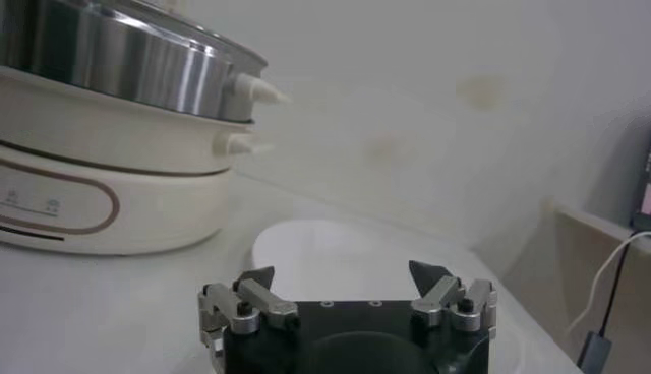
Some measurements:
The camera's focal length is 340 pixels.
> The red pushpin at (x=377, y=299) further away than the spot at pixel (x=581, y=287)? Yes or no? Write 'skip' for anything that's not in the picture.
skip
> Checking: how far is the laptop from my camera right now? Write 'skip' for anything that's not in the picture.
skip
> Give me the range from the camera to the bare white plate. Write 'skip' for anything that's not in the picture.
approximately 48.8 cm
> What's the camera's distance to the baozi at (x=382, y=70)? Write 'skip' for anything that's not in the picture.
skip
